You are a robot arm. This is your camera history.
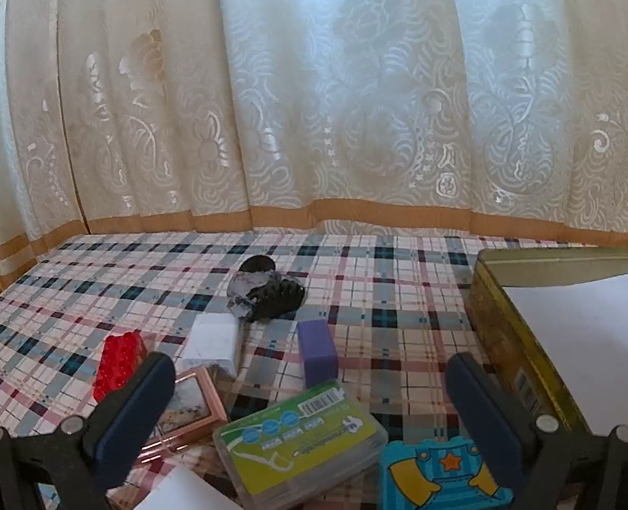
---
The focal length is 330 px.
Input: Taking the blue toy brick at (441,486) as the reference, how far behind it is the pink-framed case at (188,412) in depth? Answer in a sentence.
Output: Along the depth axis, the pink-framed case at (188,412) lies beyond the blue toy brick at (441,486) by 4.9 cm.
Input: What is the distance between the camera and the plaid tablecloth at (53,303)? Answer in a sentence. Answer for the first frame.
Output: The plaid tablecloth at (53,303) is at a depth of 28.8 cm.
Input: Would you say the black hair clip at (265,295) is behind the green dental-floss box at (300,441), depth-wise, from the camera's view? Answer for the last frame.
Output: yes
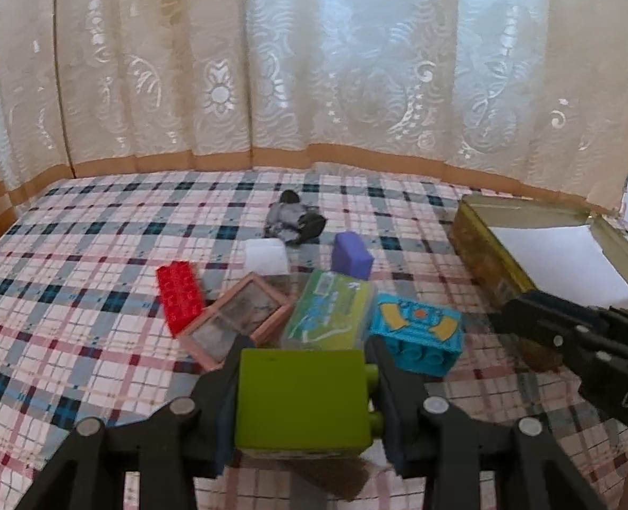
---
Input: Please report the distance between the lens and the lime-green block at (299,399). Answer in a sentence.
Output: The depth of the lime-green block at (299,399) is 8.5 cm.
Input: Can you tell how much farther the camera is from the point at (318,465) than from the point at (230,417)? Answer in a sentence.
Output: The range offset of the point at (318,465) beyond the point at (230,417) is 5.9 cm.
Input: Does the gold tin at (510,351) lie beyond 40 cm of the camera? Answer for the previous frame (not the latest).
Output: no
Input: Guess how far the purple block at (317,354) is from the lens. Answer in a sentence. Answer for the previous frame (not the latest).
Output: Looking through the camera, the purple block at (317,354) is about 17.6 cm away.
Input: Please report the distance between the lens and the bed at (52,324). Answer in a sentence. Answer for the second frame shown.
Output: The depth of the bed at (52,324) is 20.7 cm.
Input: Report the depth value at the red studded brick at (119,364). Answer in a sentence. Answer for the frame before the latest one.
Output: Seen from the camera, the red studded brick at (119,364) lies at a depth of 18.7 cm.
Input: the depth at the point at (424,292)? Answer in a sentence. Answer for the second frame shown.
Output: The camera's distance to the point at (424,292) comes out to 27.5 cm.
